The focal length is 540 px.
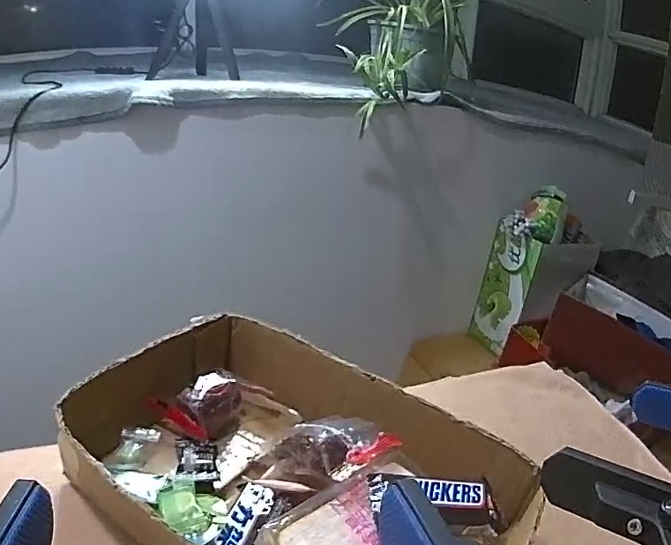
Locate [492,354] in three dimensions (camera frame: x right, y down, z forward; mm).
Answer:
(309, 148, 1017)

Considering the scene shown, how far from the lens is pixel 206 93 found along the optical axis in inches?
25.67

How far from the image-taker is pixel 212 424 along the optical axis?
1.125 feet

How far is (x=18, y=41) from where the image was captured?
1126 millimetres

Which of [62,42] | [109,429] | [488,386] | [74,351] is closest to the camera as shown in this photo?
[109,429]

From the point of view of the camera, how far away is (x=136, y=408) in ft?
1.108

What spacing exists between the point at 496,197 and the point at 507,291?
0.564 feet

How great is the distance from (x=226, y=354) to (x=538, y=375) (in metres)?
0.305

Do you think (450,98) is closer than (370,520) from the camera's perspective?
No

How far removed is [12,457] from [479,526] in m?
0.302

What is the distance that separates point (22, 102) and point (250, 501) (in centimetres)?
53.4

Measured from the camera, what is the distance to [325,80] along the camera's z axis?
0.830 m

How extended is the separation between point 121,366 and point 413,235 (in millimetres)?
657

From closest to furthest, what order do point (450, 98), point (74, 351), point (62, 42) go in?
1. point (74, 351)
2. point (450, 98)
3. point (62, 42)

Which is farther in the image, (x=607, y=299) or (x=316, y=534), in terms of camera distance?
(x=607, y=299)

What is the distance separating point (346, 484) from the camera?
280 millimetres

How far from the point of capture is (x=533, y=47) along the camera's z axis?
182.0 centimetres

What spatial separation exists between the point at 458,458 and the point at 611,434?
205 millimetres

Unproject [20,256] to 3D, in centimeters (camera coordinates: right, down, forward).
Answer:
(-40.4, -3.1, 62.0)

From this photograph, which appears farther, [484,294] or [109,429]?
[484,294]

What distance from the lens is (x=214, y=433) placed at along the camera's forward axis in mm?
347

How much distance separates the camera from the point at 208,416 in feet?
1.116

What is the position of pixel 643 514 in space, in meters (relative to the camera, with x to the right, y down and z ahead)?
(0.087, 0.059, 0.119)
